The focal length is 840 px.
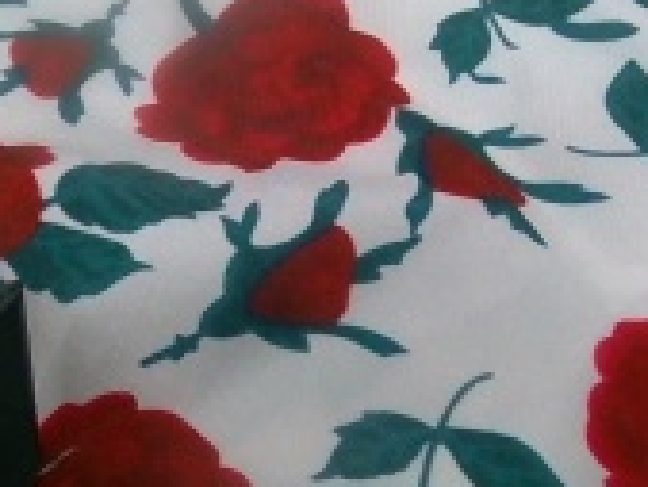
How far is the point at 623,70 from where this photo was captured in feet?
0.468

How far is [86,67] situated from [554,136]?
0.080 meters

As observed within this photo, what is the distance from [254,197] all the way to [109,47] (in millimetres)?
44

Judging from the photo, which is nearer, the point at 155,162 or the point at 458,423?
the point at 458,423

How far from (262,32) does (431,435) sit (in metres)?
0.080

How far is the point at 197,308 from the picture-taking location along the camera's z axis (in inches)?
4.14

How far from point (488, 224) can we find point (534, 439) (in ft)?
0.122

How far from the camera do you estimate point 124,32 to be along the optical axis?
148mm

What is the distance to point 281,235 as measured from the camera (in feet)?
0.390

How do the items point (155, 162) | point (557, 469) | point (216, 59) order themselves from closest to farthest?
1. point (557, 469)
2. point (155, 162)
3. point (216, 59)

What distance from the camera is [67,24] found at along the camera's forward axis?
0.487 ft

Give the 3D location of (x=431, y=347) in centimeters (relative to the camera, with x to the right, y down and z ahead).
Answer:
(1.3, 1.3, 10.4)

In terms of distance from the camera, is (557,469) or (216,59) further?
(216,59)

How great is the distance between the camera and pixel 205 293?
0.106 meters

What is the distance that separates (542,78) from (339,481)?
3.13 inches

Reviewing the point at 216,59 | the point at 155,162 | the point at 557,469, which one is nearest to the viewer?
the point at 557,469

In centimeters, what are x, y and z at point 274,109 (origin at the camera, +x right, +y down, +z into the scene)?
(-0.8, -2.2, 13.9)

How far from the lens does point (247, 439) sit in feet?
0.322

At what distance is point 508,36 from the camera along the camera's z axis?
146mm

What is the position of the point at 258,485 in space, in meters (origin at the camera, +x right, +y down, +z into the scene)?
(-0.008, 0.028, 0.095)

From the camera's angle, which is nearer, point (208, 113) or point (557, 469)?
point (557, 469)

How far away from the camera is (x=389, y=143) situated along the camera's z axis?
13.6 cm
